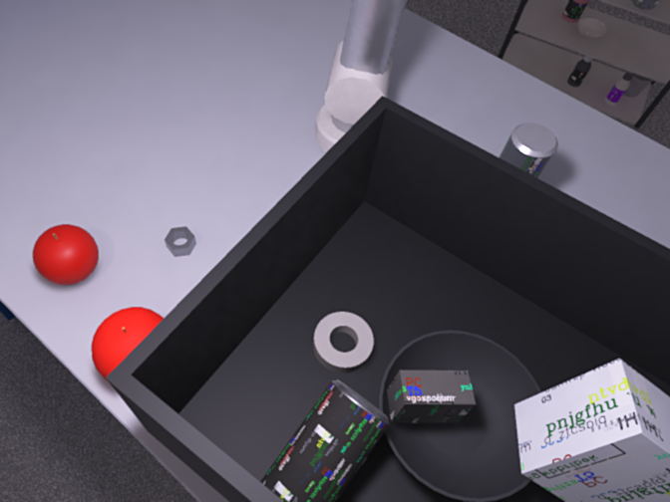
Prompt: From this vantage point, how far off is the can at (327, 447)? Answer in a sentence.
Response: It's 48.4 cm away.

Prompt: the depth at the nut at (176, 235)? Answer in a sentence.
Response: That's 67.6 cm.

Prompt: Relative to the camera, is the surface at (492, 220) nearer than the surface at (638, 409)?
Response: No.

